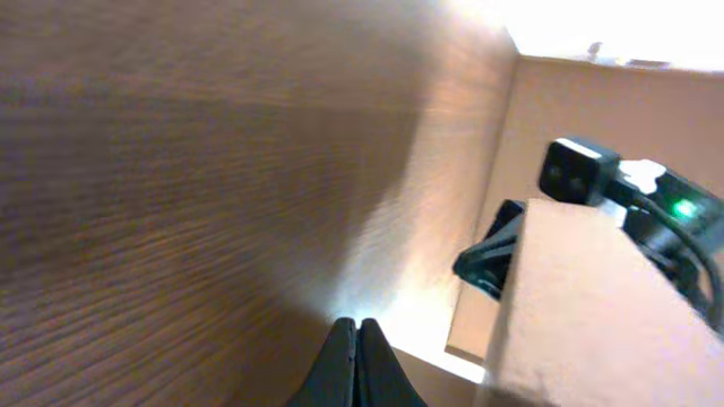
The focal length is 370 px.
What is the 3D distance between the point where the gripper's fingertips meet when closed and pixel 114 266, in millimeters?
71

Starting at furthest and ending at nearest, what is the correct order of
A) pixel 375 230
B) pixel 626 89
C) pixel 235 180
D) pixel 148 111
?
1. pixel 626 89
2. pixel 375 230
3. pixel 235 180
4. pixel 148 111

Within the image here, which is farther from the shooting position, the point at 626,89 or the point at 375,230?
the point at 626,89

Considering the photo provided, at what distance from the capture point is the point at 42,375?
0.303ft

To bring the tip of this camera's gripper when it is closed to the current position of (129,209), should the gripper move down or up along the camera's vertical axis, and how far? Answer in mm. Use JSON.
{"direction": "up", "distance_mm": 32}

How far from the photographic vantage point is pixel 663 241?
27.7cm

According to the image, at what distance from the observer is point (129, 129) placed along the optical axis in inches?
3.80

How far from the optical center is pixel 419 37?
26.1 cm

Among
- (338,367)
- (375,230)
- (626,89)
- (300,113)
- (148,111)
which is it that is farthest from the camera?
(626,89)

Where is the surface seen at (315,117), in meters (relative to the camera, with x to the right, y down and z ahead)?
(-0.023, -0.041, 0.171)

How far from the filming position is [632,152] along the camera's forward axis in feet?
2.67

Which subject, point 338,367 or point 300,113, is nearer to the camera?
point 338,367

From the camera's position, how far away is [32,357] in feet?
0.29

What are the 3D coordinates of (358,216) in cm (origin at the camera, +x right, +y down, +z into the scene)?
(-0.4, 0.8, 24.2)

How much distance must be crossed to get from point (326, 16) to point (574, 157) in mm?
185

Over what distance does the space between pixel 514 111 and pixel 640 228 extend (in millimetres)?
687

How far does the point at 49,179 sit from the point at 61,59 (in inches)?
1.06

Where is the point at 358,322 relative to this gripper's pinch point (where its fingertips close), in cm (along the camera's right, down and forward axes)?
(-0.4, 6.1, 19.7)

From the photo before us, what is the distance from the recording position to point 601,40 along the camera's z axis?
0.62 metres

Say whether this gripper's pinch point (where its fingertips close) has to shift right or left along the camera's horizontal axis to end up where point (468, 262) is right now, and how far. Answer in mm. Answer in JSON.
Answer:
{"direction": "right", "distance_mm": 68}

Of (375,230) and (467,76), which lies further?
(467,76)

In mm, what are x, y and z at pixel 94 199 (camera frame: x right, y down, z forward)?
(-69, -1, 93)

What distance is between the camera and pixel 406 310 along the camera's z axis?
1.421ft

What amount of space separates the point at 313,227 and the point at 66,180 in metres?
0.12

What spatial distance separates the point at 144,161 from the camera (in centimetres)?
10.2

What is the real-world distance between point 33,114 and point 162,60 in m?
0.03
